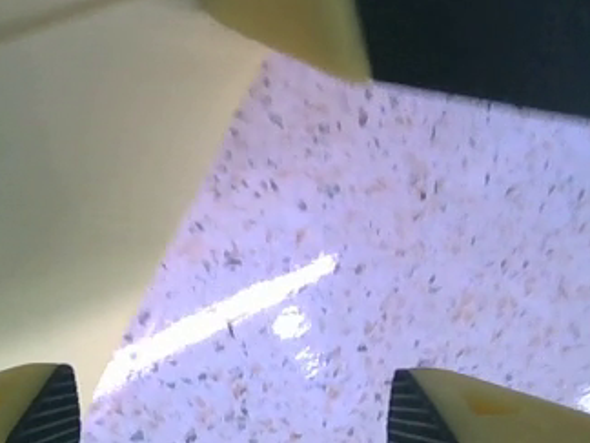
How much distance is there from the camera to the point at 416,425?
87 millimetres

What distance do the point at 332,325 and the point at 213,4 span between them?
0.088 m

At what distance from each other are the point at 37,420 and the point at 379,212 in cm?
11.4

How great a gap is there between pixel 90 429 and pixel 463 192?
10.9cm

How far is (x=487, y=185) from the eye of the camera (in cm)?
19.5

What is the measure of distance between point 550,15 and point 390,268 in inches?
4.16

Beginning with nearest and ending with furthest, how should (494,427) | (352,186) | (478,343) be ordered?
(494,427), (352,186), (478,343)

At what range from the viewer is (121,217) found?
0.471ft

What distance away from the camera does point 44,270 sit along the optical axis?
13.7 cm

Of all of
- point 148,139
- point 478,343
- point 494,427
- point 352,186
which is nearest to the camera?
point 494,427

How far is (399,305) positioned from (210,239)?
57 millimetres

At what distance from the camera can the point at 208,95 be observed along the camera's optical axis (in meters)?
0.148

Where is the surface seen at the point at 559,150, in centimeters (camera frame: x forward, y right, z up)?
(20.7, 7.4, 2.1)

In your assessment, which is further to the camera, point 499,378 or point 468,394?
point 499,378

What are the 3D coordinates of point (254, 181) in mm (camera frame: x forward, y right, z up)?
(158, -9, 9)

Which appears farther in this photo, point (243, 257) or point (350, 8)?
point (243, 257)

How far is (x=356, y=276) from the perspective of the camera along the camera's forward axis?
0.177m

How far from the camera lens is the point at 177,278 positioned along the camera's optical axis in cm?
15.3

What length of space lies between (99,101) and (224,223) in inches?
1.53

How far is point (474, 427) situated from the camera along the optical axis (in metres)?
0.076

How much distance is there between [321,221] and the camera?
0.169 meters

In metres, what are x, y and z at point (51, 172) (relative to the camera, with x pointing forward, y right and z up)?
(0.135, -0.047, 0.009)
